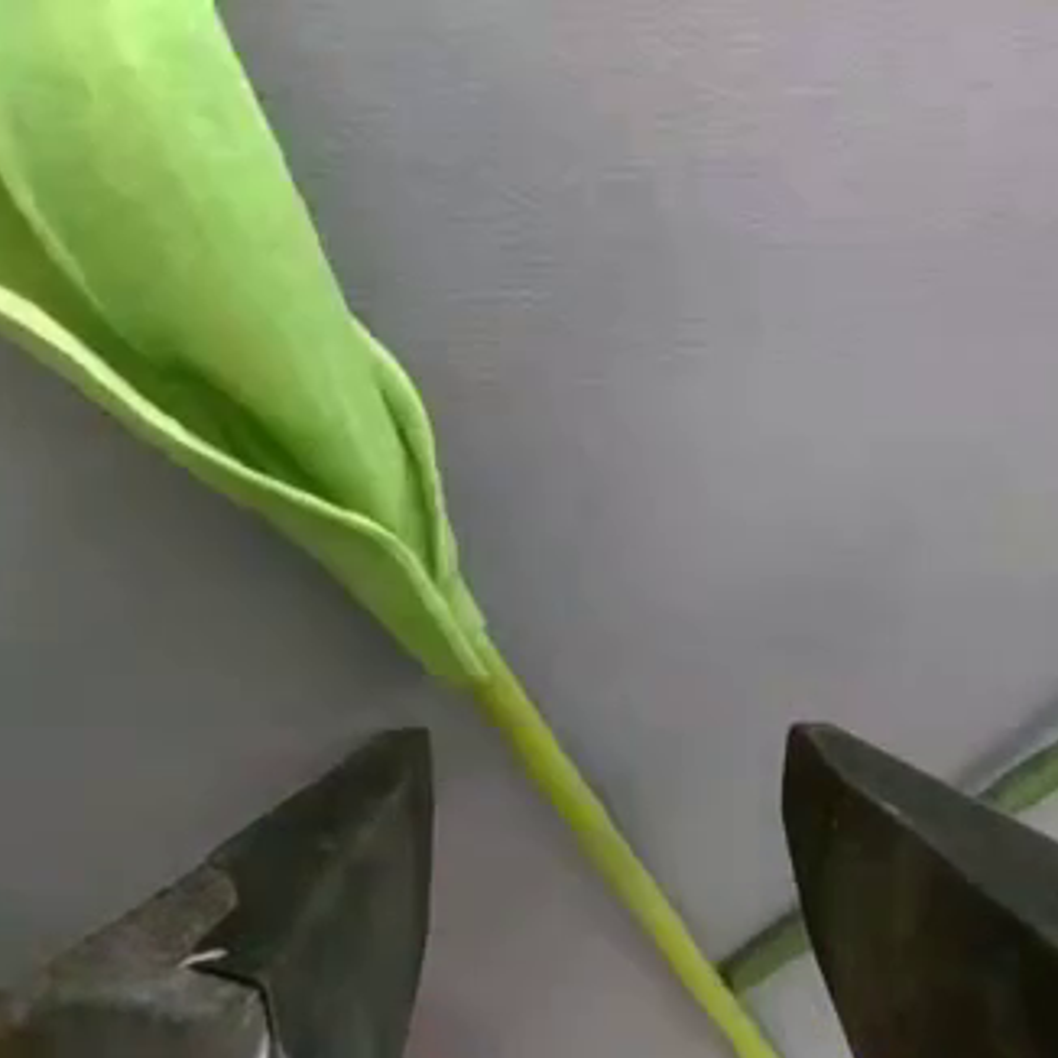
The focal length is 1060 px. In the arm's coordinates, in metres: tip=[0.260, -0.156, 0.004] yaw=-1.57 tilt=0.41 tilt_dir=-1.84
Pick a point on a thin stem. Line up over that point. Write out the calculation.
Thin stem: at (605, 851)
Where the gripper would land: (589, 755)
Gap right in the image ≈ 0.003 m
Gap up in the image ≈ -0.014 m
Image right, in the arm's axes = (cos(yaw), sin(yaw)) = (cos(-1.57), sin(-1.57)) = (0.001, -1.000)
Image up, in the arm's axes = (-sin(yaw), cos(yaw)) = (1.000, 0.001)
Move = gap right · image right + gap up · image up = 0.003 · (0.001, -1.000) + (-0.014) · (1.000, 0.001) = (-0.014, -0.003) m
New position = tip + move = (0.260, -0.156) + (-0.014, -0.003) = (0.246, -0.159) m
Length of the move = √((-0.014)² + (-0.003)²) = 0.014 m
Lined up to begin with (within 0.02 m)? 0.014 < 0.02, so yes
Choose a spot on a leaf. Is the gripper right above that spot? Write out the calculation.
Leaf: at (209, 293)
Where the gripper would land: (589, 755)
Gap right in the image ≈ -0.035 m
Gap up in the image ≈ 0.053 m
Image right, in the arm's axes = (cos(yaw), sin(yaw)) = (cos(-1.57), sin(-1.57)) = (0.001, -1.000)
Image up, in the arm's axes = (-sin(yaw), cos(yaw)) = (1.000, 0.001)
Move = gap right · image right + gap up · image up = -0.035 · (0.001, -1.000) + 0.053 · (1.000, 0.001) = (0.053, 0.035) m
New position = tip + move = (0.260, -0.156) + (0.053, 0.035) = (0.313, -0.121) m
Length of the move = √(0.053² + 0.035²) = 0.064 m
Lined up (within 0.02 m)? 0.064 ≥ 0.02, so no
